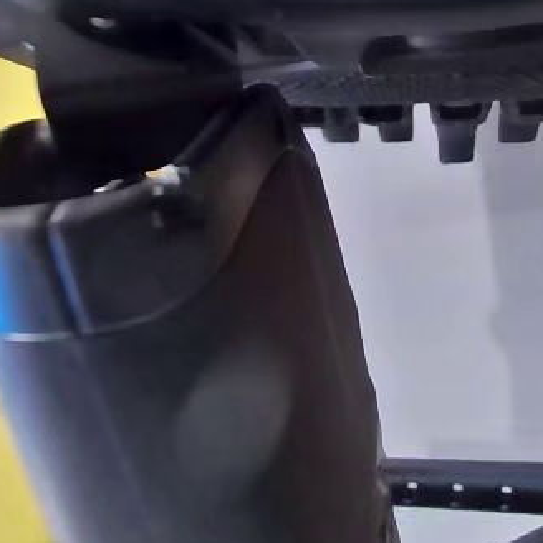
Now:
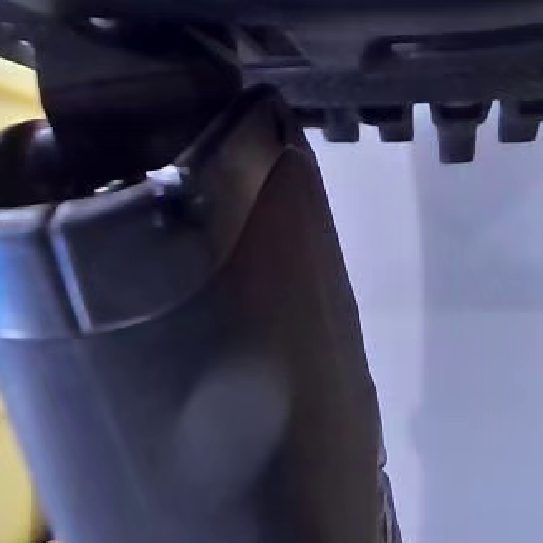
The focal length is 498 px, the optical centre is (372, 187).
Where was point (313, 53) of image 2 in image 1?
on the gripper
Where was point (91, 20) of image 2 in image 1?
on the gripper
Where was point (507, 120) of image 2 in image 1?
on the gripper
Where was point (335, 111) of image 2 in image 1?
on the gripper
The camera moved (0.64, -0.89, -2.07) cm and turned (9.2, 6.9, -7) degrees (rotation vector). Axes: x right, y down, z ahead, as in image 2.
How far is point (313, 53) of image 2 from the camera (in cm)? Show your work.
Same point in image 1: it moves with the camera, so can't triangulate
Estimated depth ≈ 6.4 cm
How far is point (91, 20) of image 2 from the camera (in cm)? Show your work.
Same point in image 1: it moves with the camera, so can't triangulate
Estimated depth ≈ 6.0 cm
